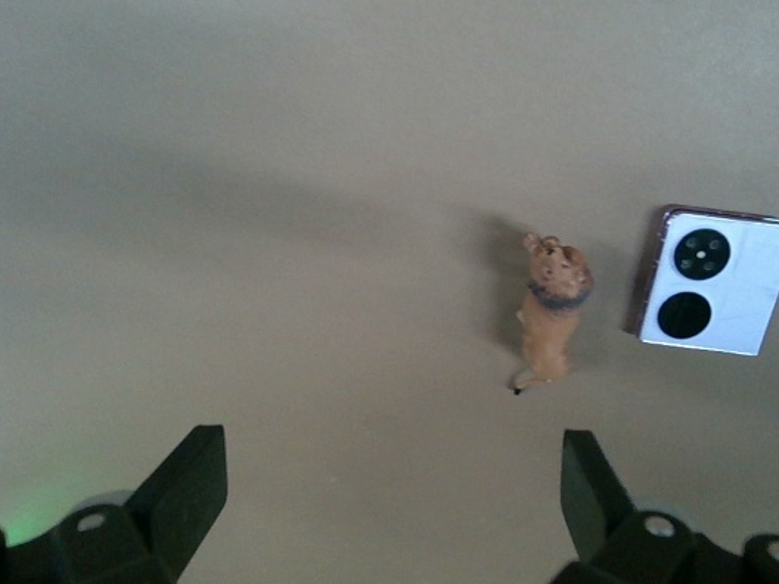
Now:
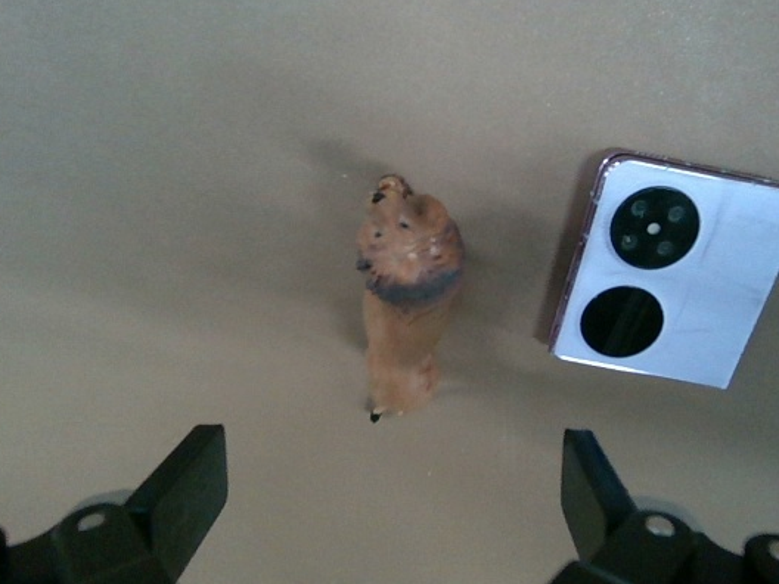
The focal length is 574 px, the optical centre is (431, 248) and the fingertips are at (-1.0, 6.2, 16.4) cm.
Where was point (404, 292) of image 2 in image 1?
[565, 303]
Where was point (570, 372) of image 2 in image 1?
[651, 350]
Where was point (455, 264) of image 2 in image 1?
[589, 285]
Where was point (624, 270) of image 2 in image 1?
[684, 282]
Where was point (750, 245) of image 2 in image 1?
[763, 261]
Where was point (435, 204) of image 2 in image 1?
[576, 252]
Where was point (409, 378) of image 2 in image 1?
[557, 357]
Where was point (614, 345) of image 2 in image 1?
[680, 331]
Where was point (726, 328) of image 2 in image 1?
[753, 314]
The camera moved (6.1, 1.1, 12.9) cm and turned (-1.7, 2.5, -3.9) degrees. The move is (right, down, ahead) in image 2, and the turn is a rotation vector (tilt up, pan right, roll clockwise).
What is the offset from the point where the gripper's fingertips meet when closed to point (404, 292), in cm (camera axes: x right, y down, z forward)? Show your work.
Same point in image 1: (565, 303)
Lens distortion: small
Without the rotation = (565, 303) rotated by (1.7, -2.5, 3.9) degrees = (535, 293)
Shift in x = 535 - 404 = 131 px
Pixels from centre = 535 - 431 = 104 px
Depth = (focal length * move right - pixels from centre * move ahead) / shift = (574 * 6.1 - 104 * 12.9) / 131 = (3501.4 - 1341.6) / 131 = 2159.8 / 131 = 16.5 cm
Right of the camera = (x - centre x) * depth / focal length = (404 - 431) * 16.5 / 574 = -0.8 cm
Down from the camera = (y - centre y) * depth / focal length = (292 - 248) * 16.5 / 574 = 1.3 cm
From the fingertips = (right, down, depth) - fingertips = (-0.8, 1.3, 16.5) - (-1.0, 6.2, 16.4) = (0.2, -4.9, 0.1) cm
Between the fingers? no
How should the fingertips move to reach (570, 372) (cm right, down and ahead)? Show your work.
Same point in image 1: (651, 350)
Lens distortion: small
Without the rotation = (651, 350) rotated by (1.7, -2.5, 3.9) degrees = (615, 345)
Shift in x = 615 - 570 = 45 px
Pixels from centre = 615 - 431 = 184 px
Depth = (focal length * move right - pixels from centre * move ahead) / shift = (574 * 6.1 - 184 * 12.9) / 45 = (3501.4 - 2373.6) / 45 = 1127.8 / 45 = 25.1 cm
Right of the camera = (x - centre x) * depth / focal length = (570 - 431) * 25.1 / 574 = 6.1 cm
Down from the camera = (y - centre y) * depth / focal length = (372 - 248) * 25.1 / 574 = 5.4 cm
From the fingertips = (right, down, depth) - fingertips = (6.1, 5.4, 25.1) - (-1.0, 6.2, 16.4) = (7.1, -0.8, 8.7) cm
Between the fingers? no
